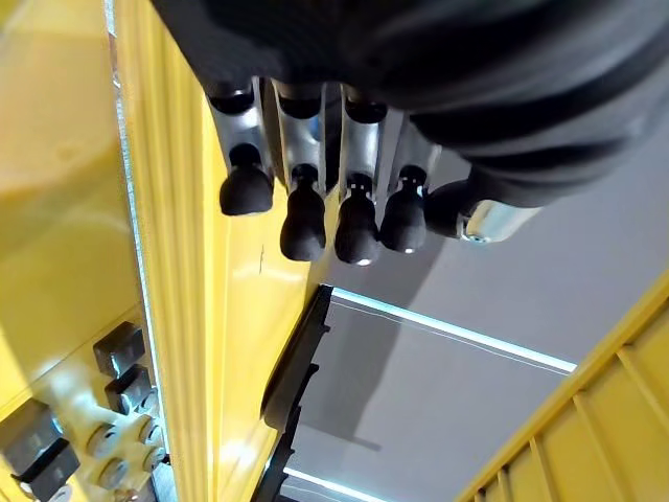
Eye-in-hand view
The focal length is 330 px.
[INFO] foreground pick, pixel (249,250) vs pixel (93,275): pixel (249,250)
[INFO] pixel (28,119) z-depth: 528 mm
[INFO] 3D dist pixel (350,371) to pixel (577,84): 1360 mm
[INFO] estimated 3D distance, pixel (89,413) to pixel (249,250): 928 mm
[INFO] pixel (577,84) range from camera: 47 mm
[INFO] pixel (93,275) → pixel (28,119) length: 345 mm
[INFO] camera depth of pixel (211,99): 101 mm
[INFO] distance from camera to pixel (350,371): 1333 mm
